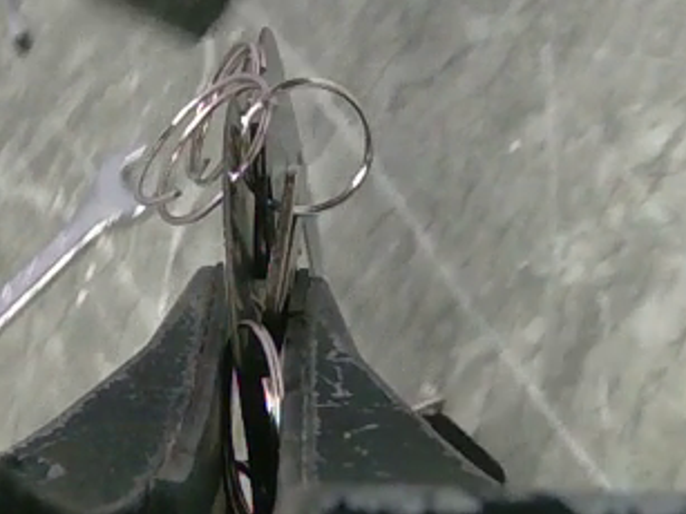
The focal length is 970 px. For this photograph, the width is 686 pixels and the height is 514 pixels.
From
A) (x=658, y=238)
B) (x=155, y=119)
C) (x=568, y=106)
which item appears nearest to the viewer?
(x=658, y=238)

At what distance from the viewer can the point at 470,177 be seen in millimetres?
366

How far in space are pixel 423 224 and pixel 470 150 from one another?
0.115 feet

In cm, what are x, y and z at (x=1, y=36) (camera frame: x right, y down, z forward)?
(-16.6, -10.7, 45.4)

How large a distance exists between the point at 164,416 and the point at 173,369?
12 millimetres

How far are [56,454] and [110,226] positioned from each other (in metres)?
0.324

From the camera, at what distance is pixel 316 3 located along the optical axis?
418mm

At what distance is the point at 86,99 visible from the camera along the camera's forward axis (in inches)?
16.78

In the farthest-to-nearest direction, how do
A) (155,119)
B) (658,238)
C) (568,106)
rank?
1. (155,119)
2. (568,106)
3. (658,238)

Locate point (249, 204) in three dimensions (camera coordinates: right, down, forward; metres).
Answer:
(-0.013, -0.007, 0.130)

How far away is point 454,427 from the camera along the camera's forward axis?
0.330 m

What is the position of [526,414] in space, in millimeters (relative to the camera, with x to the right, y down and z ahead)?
(60, 51, 327)

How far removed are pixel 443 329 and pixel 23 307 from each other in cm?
17.0

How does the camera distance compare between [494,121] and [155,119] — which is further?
[155,119]

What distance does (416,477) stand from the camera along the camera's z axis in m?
0.077

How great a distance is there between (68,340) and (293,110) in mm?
130

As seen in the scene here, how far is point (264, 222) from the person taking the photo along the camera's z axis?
5.26 inches

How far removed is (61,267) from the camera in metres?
0.390

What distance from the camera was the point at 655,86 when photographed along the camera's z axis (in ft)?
1.195

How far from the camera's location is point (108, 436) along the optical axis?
85 mm

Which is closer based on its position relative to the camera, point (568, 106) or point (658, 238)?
point (658, 238)

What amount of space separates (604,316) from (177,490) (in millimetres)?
281
